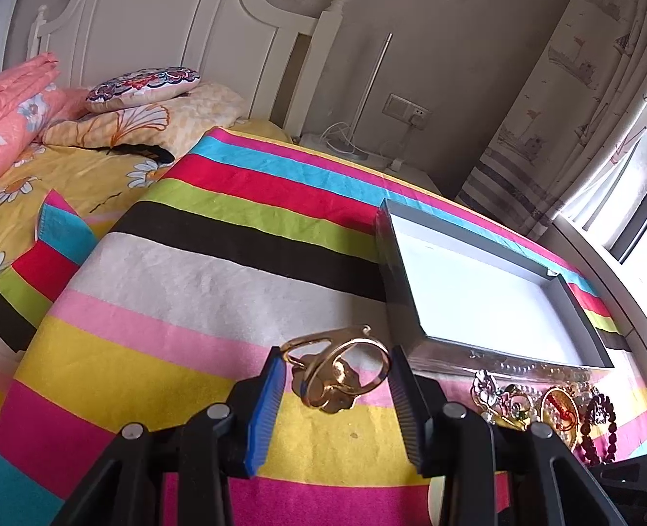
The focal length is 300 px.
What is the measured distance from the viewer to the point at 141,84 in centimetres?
59.1

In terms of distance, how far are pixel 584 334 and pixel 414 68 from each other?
101.7cm

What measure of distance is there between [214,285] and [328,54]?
102.7 cm

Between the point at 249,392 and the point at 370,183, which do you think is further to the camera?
the point at 370,183

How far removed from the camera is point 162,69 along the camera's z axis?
27.68 inches

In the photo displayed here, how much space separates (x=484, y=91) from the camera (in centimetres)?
90.3

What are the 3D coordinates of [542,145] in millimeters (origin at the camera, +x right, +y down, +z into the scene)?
(681, -386, 703)

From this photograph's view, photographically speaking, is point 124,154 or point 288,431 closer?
point 288,431

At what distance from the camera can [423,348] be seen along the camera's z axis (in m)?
0.157

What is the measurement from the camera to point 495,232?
432mm

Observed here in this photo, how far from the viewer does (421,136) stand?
1.054 metres

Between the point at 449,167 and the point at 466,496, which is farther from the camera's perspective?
the point at 449,167

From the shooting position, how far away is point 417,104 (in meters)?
0.974

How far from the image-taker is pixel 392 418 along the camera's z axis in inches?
5.66

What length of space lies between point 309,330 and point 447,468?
0.123m

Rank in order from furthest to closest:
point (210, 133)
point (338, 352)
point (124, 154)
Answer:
point (124, 154), point (210, 133), point (338, 352)

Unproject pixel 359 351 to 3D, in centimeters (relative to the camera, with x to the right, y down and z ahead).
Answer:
(2.2, 5.3, 17.3)

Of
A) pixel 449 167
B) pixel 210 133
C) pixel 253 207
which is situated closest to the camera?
pixel 253 207

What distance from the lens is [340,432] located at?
0.131m

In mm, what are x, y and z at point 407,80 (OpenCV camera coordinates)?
(299, -674, 920)

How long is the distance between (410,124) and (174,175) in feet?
3.300

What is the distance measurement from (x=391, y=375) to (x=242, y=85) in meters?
1.104

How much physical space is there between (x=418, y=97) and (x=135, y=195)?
0.981 meters
